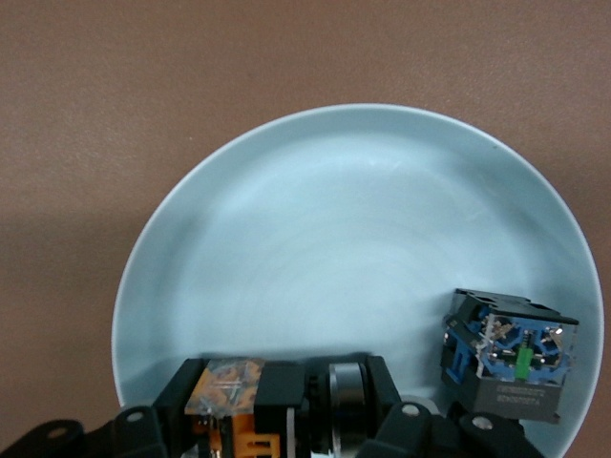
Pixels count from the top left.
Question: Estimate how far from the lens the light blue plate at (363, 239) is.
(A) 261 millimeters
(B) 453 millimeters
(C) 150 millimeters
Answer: (C)

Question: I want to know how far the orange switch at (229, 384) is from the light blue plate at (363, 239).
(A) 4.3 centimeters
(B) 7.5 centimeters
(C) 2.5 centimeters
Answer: (B)

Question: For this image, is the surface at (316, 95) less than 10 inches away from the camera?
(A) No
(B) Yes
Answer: (B)

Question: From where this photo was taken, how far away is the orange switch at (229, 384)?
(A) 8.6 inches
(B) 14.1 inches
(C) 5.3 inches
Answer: (C)

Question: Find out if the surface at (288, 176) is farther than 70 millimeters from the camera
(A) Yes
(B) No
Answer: (A)

